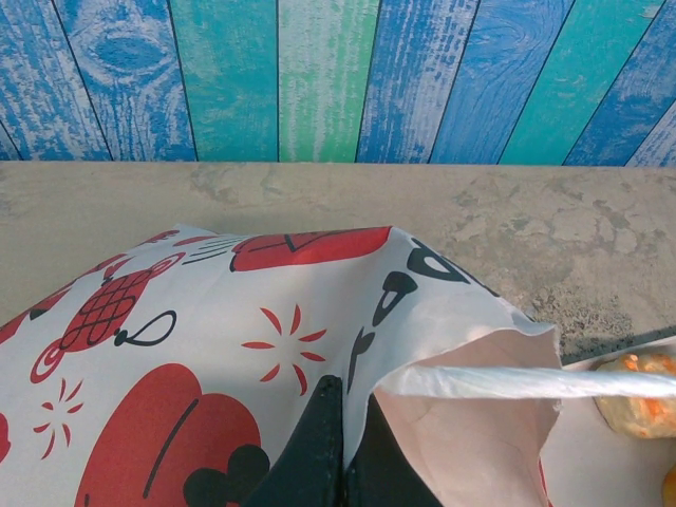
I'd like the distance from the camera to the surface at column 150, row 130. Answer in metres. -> 0.450 m
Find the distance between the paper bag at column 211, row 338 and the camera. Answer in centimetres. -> 15.4 cm
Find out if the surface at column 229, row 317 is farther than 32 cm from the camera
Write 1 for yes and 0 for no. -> 0
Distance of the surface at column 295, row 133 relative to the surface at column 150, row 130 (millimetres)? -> 159 mm
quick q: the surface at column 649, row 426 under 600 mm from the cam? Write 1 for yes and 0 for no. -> 1
